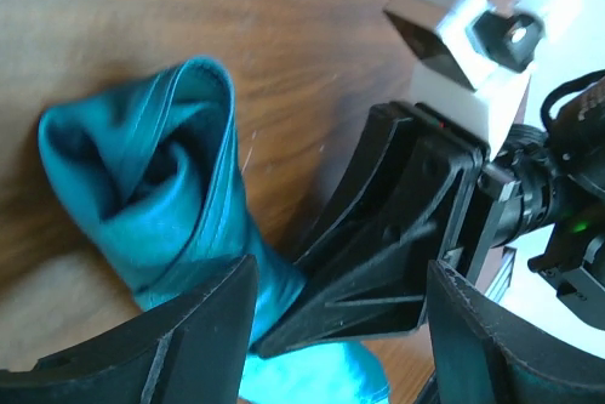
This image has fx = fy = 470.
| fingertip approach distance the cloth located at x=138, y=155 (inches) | 0.5 |
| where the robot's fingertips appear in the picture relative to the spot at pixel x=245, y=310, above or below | above |
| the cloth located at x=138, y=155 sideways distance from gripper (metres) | left by 0.054 |
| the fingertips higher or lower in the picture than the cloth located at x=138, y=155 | lower |
